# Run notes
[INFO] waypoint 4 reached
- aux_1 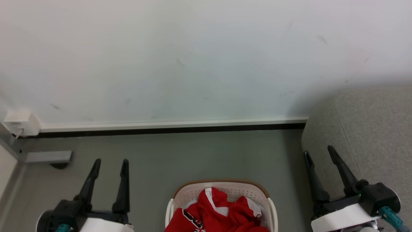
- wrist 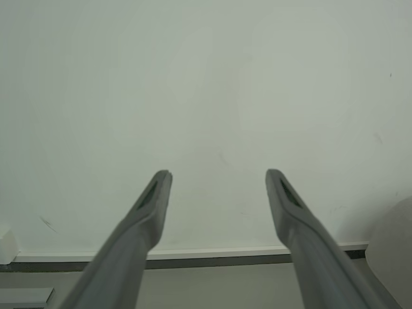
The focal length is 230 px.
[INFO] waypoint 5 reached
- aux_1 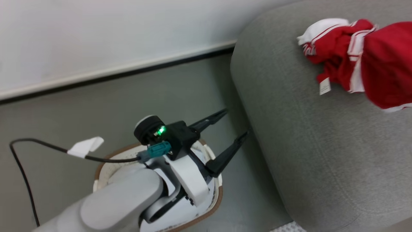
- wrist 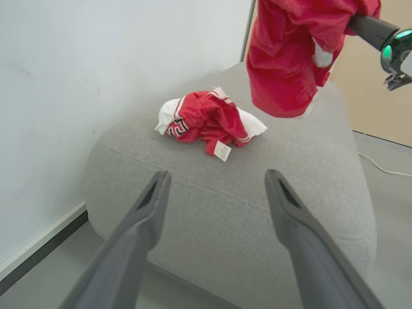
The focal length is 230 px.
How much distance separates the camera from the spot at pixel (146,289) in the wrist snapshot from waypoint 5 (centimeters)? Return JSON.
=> {"value_cm": 52.8}
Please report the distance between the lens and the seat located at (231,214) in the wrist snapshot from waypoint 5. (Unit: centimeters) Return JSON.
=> {"value_cm": 36.3}
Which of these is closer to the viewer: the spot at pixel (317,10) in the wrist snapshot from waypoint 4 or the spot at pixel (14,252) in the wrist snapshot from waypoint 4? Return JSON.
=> {"value": "spot at pixel (317,10) in the wrist snapshot from waypoint 4"}
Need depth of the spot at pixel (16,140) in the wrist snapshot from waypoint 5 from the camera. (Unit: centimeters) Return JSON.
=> {"value_cm": 42.3}
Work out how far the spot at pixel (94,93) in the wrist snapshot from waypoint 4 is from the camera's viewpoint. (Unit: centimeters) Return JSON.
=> {"value_cm": 51.7}
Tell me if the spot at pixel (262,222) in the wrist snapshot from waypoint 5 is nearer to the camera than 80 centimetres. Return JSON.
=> {"value": true}
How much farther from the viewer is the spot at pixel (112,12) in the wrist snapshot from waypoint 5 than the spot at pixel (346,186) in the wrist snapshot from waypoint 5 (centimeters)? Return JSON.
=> {"value_cm": 12.9}
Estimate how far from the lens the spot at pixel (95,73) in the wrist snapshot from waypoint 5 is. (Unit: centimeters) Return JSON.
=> {"value_cm": 54.2}
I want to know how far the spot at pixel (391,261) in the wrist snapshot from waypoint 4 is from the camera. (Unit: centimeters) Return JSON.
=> {"value_cm": 53.9}
